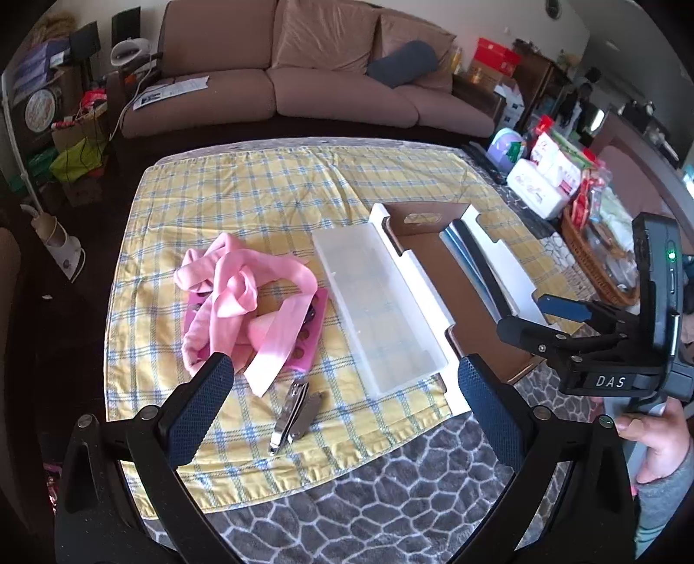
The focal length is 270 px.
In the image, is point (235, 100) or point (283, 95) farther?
point (283, 95)

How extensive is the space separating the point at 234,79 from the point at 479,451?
50.10 inches

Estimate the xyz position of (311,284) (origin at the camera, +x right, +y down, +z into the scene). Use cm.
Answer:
(-3.5, 0.5, 27.5)

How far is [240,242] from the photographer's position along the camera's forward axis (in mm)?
262

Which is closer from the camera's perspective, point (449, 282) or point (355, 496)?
point (355, 496)

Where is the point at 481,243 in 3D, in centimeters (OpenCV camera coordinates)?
(20.6, -5.4, 36.4)

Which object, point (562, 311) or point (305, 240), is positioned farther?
point (305, 240)

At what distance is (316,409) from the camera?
0.218 metres

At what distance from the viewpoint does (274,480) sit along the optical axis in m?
0.173

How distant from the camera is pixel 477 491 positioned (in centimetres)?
18.6

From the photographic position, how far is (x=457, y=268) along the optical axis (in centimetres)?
36.2

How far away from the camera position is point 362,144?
0.545 m

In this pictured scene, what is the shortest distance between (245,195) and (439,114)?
1.141 m

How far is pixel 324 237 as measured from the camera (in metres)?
0.292

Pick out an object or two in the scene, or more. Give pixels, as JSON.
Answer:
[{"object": "wicker basket", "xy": [599, 260]}]

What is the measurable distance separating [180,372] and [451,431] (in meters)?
0.275

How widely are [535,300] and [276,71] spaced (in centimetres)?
129.8

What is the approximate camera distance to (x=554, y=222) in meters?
0.541
